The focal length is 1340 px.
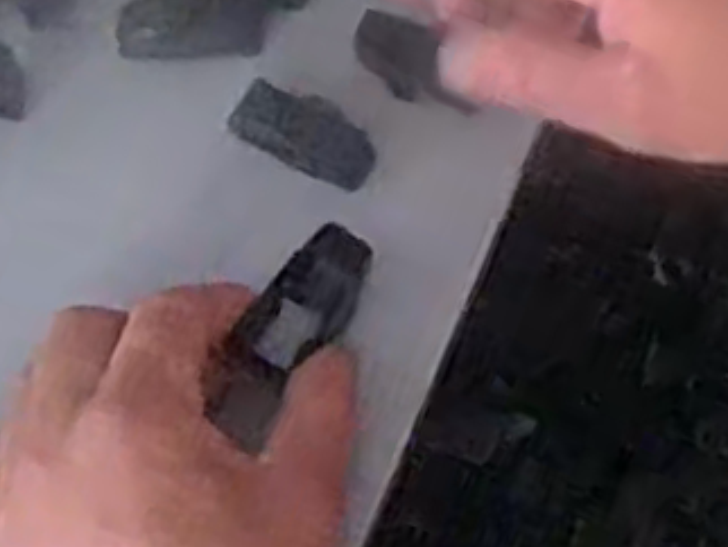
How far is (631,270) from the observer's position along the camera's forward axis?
492mm

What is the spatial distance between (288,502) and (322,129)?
0.132 m

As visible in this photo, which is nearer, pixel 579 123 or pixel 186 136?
pixel 579 123

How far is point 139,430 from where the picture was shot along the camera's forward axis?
0.324 m

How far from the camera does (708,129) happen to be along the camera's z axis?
1.245ft

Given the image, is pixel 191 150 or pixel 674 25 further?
pixel 191 150

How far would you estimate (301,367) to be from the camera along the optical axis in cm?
38.6

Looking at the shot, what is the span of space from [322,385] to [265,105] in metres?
0.095

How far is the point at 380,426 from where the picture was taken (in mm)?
389

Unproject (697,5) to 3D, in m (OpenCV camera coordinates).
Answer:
(0.090, -0.072, 0.360)

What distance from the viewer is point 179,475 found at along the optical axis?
0.321 metres

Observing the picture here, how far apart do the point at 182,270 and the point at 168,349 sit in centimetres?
11.5

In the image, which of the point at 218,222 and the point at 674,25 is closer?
the point at 674,25

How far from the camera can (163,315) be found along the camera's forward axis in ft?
1.163

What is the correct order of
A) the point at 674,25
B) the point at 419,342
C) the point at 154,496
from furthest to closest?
the point at 419,342
the point at 674,25
the point at 154,496

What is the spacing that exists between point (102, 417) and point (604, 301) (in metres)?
0.220

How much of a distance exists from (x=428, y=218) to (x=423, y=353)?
4.7cm

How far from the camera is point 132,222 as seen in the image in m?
0.451

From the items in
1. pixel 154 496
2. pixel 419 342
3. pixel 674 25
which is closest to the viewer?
pixel 154 496

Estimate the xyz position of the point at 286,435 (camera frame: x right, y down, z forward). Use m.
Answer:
(-0.021, 0.043, 0.359)

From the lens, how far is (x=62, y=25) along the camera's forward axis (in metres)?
0.443

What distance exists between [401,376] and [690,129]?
0.113m

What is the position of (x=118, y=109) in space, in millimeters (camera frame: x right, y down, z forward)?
(-80, -53, 446)
